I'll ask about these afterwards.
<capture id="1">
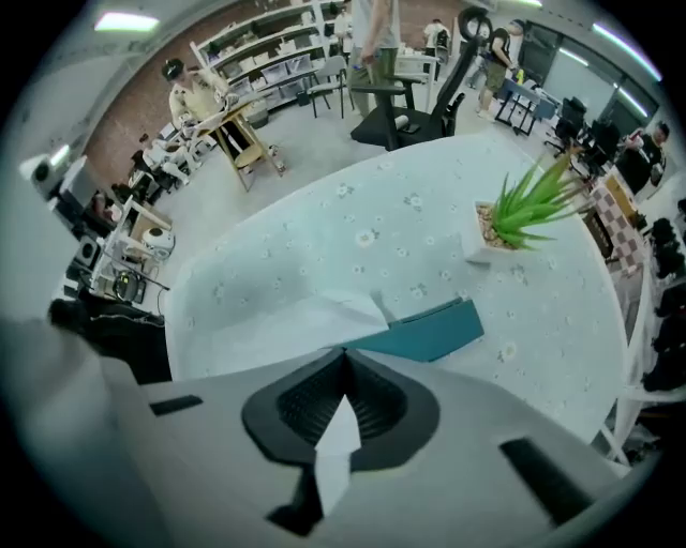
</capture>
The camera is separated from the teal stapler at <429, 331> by 9.7 cm.
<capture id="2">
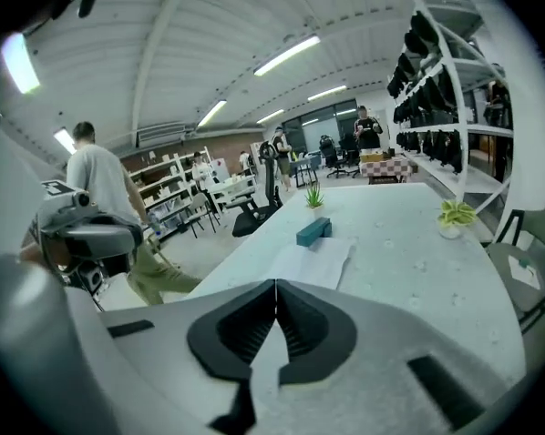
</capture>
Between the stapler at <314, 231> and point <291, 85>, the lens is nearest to the stapler at <314, 231>.
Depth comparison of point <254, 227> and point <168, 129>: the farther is point <168, 129>.
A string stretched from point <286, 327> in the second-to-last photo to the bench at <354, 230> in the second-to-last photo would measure 13.0 cm.
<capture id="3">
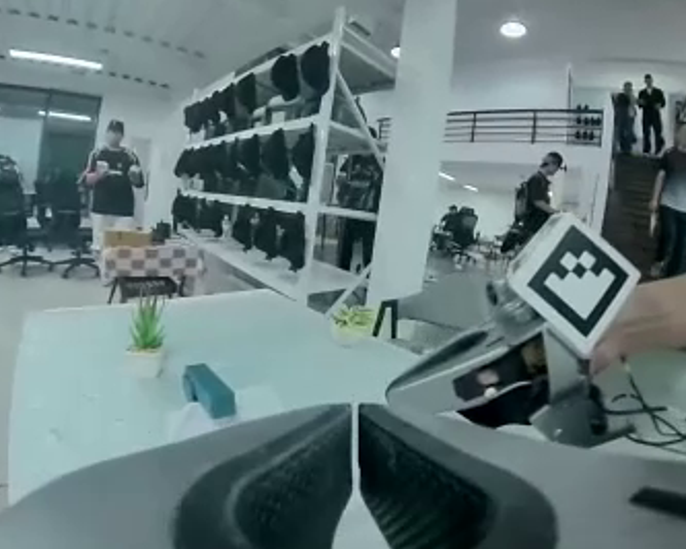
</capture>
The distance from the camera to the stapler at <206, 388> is 33.5 cm.
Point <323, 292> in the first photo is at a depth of 16.5 cm.
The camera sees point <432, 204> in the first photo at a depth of 17.6 cm.
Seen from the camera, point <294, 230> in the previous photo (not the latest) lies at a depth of 42.1 cm.
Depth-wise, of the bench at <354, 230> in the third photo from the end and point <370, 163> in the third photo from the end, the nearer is the bench at <354, 230> in the third photo from the end.
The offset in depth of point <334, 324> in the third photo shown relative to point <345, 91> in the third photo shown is -75.4 cm.
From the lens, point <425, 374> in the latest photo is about 22.9 cm away.
